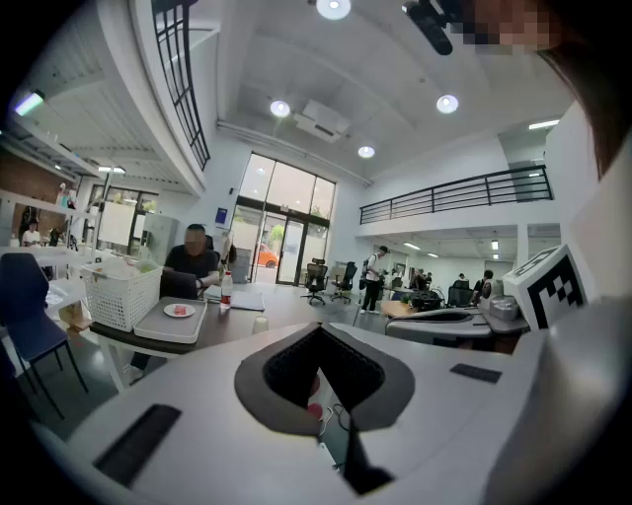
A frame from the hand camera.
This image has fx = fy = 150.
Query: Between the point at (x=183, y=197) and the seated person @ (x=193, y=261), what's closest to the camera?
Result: Closer: the seated person @ (x=193, y=261)
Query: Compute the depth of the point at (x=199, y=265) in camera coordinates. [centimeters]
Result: I'd estimate 110.8 cm.
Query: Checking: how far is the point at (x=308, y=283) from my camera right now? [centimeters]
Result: Estimated at 354.9 cm.
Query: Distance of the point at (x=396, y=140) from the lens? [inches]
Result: Looks like 149.5 in.
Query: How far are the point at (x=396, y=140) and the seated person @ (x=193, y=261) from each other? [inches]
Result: That's roughly 226.6 in.
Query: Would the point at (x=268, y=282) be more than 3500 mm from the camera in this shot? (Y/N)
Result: Y
